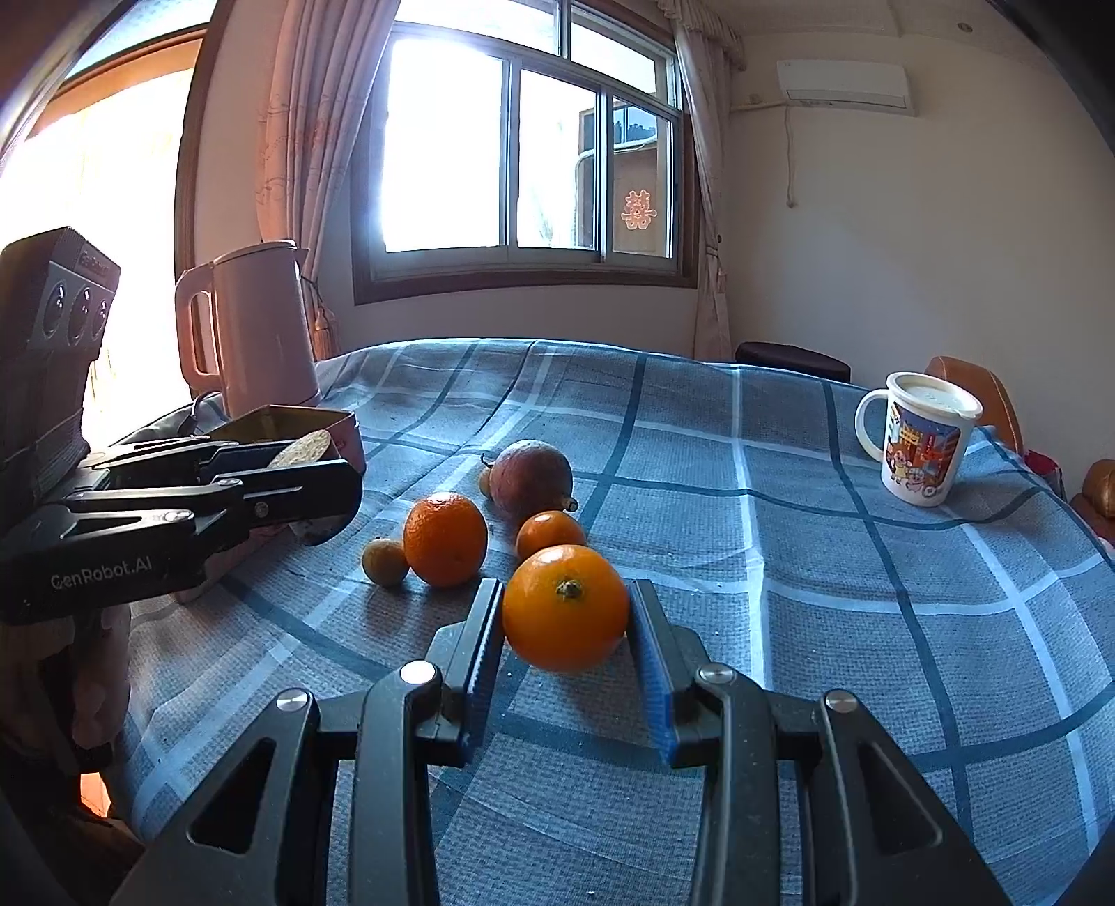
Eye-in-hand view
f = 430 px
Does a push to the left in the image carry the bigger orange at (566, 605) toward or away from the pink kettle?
toward
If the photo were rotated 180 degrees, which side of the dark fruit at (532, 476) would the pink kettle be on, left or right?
right
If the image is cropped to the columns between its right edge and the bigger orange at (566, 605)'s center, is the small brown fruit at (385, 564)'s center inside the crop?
no
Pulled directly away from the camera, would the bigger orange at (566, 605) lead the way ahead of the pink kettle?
no
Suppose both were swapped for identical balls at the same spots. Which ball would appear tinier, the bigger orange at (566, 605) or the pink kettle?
the pink kettle
